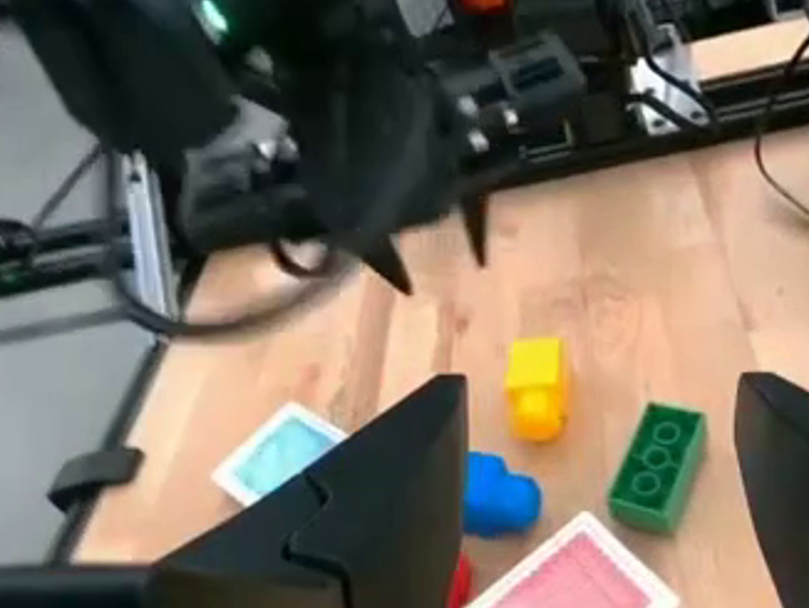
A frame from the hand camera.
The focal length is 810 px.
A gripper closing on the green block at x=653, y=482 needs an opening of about 1.4 in.
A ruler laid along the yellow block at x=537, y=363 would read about 2.4 in.
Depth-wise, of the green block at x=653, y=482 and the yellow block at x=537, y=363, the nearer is the green block.
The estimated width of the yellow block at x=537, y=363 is 1.4 in.
